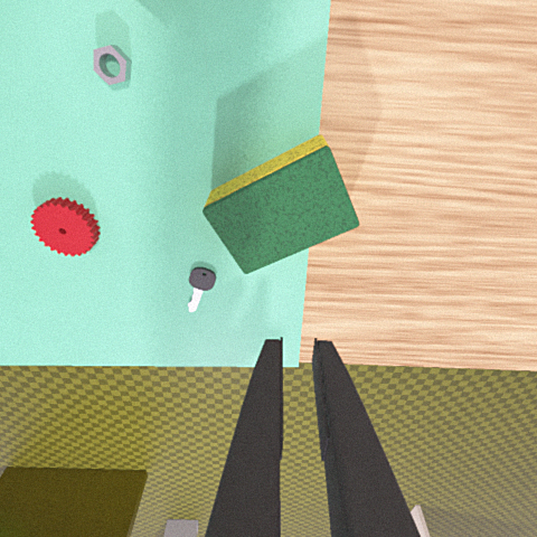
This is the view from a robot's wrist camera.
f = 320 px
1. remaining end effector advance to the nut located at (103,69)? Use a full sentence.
Along the gripper's pointing direction, the nut located at (103,69) lies ahead of the fingertips by 14.8 cm.
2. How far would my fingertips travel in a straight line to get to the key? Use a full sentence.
The distance from the fingertips to the key is 19.2 cm.
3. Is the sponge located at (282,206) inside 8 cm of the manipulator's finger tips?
No.
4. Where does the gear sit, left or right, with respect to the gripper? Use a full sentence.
Relative to my fingers, the gear is on my left.
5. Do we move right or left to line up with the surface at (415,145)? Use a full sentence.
To reach the surface at (415,145), the hand has to go right.
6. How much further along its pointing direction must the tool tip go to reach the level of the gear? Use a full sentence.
Measured along the approach axis, the fingertips are short of the gear by 14.1 cm.
